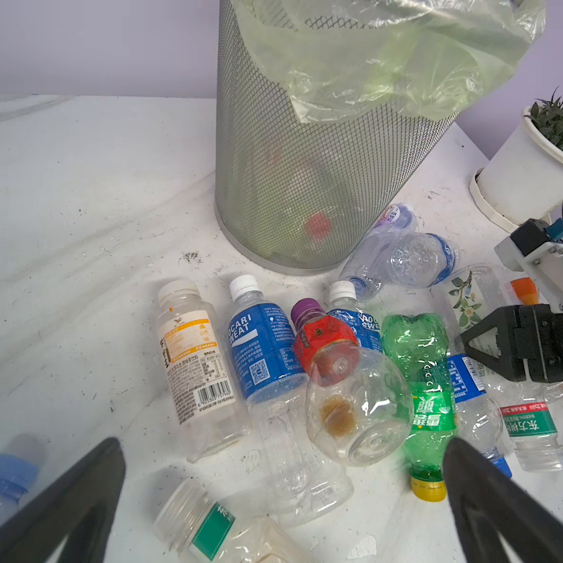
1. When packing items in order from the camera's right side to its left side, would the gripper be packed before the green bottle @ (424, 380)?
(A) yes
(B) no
B
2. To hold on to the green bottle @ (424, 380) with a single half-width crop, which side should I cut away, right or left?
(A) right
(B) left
B
